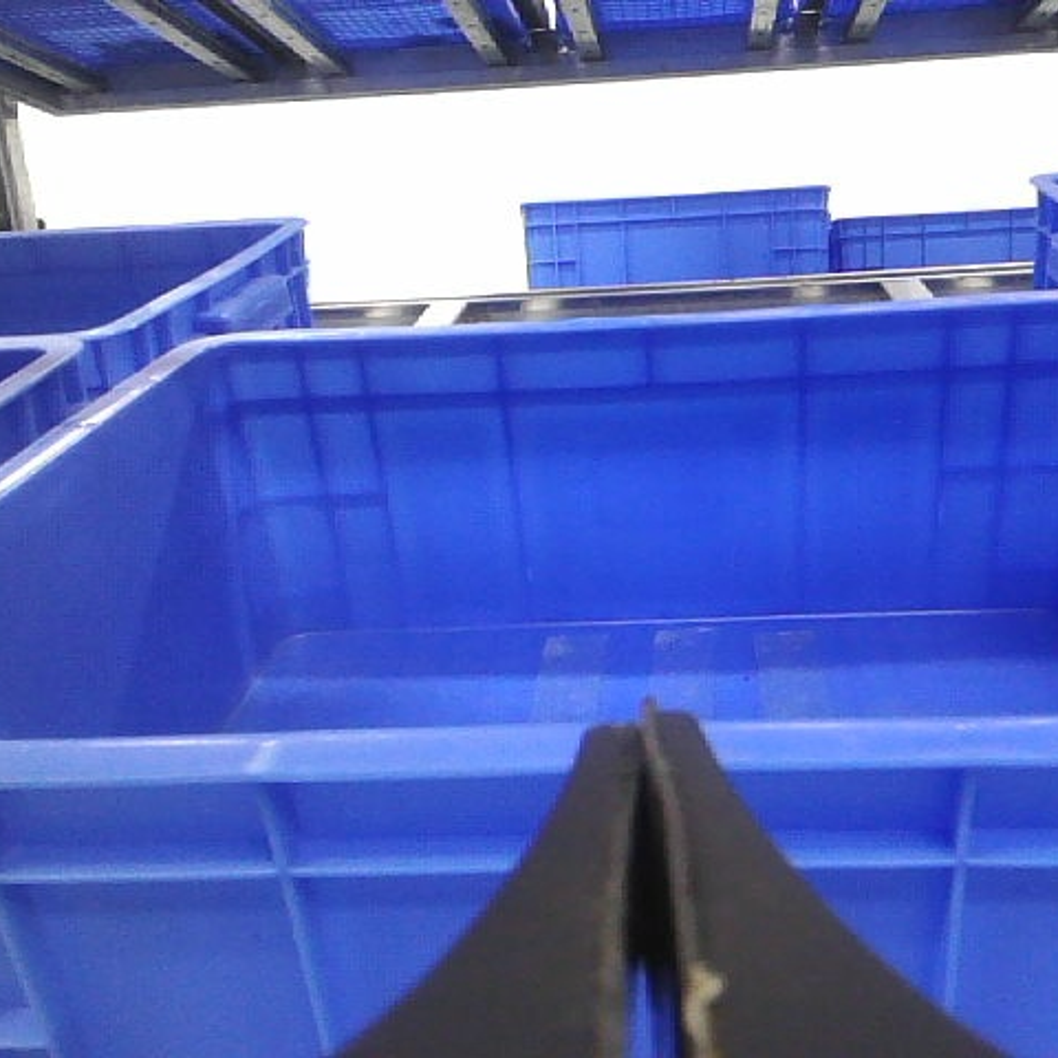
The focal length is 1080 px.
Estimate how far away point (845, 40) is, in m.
1.819
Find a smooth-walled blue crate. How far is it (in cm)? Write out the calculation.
Position in the image: (732, 232)
Edges: (527, 247), (826, 229)
Size in pixels = √((826 - 527)² + (247 - 229)²) = 300 px
Physical size ≈ 39.2 cm
Depth = focal length × physical size / size in pixels = 1080 × 39.2 / 300 = 141.1 cm
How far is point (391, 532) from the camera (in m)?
0.527
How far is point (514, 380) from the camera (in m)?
0.493
